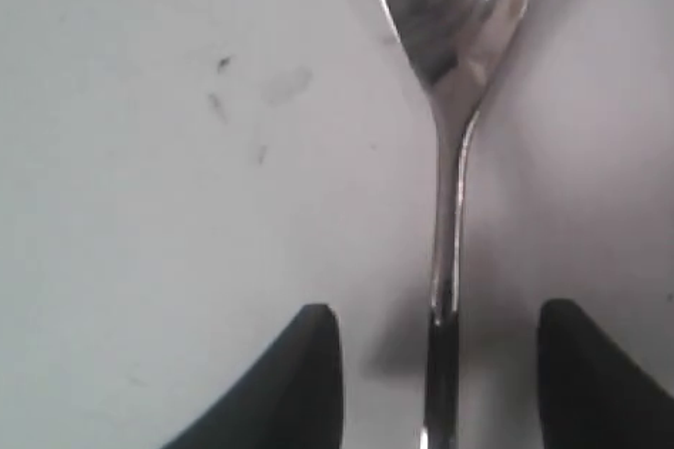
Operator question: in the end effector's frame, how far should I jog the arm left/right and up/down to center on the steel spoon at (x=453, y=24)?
Move 0.002 m to the right and 0.060 m up.
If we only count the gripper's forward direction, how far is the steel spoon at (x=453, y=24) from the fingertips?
0.031 m ahead.
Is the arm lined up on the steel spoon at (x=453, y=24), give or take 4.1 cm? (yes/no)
No.
